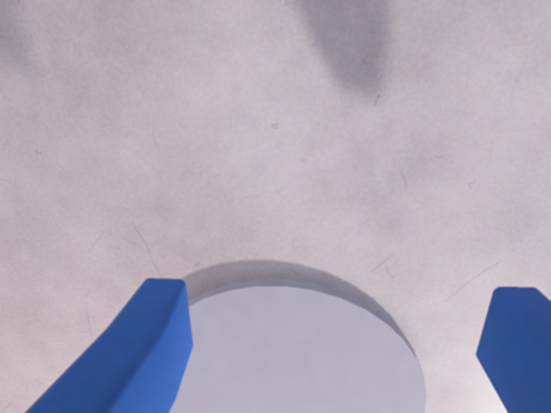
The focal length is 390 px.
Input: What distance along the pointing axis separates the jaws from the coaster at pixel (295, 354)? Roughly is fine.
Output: 3 centimetres.
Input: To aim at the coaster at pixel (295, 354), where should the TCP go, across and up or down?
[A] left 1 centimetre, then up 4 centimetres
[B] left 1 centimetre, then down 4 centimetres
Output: B
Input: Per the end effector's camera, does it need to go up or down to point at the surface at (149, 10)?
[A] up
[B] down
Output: A
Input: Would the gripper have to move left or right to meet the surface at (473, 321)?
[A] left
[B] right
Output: B
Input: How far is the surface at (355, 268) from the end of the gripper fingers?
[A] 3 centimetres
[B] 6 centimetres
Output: A
